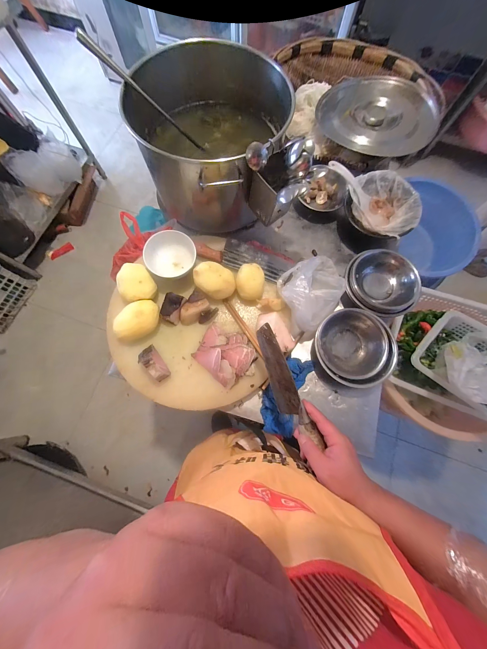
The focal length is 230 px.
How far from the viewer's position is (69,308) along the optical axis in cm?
145.3

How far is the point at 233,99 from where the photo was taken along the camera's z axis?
57.8 centimetres

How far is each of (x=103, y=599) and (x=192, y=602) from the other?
26mm

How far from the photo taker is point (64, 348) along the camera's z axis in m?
1.420

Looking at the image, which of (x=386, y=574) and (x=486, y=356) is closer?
(x=386, y=574)

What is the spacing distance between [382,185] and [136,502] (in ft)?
4.593

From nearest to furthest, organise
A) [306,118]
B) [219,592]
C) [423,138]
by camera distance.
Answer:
[219,592]
[423,138]
[306,118]

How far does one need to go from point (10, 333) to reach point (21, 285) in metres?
0.295

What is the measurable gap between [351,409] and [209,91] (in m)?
0.824

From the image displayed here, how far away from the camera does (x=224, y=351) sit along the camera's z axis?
1.548ft

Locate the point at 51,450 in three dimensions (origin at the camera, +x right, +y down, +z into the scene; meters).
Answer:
(-0.931, 0.610, 1.120)

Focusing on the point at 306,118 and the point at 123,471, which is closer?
the point at 306,118

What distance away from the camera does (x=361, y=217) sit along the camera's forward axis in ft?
1.937

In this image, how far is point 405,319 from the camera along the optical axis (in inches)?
29.09

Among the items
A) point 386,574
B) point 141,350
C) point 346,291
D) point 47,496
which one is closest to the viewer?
point 386,574

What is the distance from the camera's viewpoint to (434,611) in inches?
6.04

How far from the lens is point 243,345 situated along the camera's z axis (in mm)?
479

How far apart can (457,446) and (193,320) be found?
165.6 centimetres

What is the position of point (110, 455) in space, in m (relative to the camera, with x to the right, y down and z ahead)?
(-0.684, 0.674, 1.188)

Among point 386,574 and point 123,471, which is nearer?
point 386,574

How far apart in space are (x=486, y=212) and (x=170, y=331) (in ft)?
5.866

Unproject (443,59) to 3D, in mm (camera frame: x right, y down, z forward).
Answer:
(969, -1284, 1120)

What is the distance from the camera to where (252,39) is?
4.523 ft
